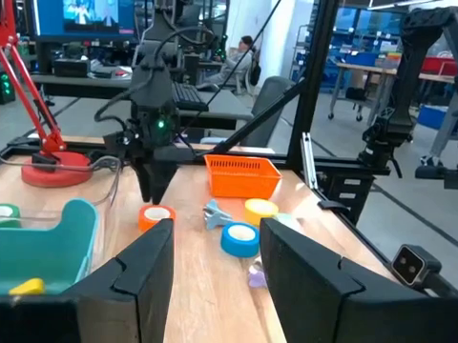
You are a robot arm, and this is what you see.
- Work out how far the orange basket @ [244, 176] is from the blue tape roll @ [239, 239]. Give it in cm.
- approximately 19.2 centimeters
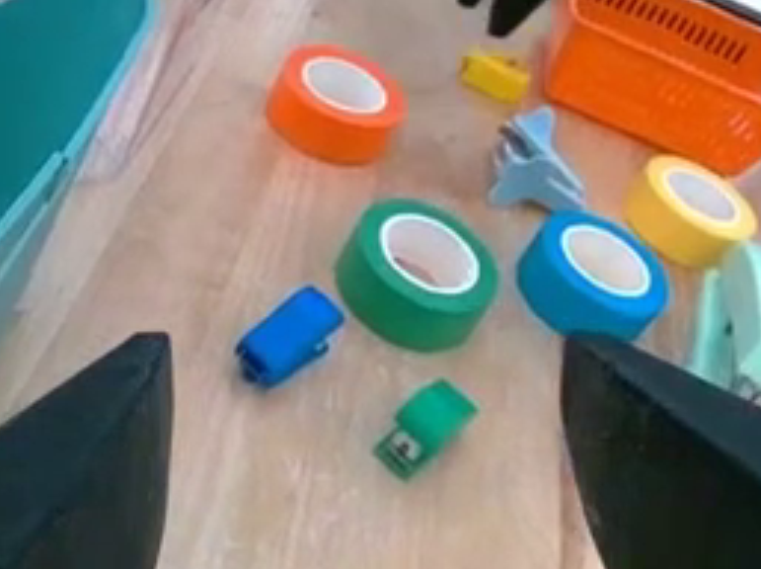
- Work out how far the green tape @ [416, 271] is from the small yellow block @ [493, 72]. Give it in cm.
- approximately 20.0 centimeters
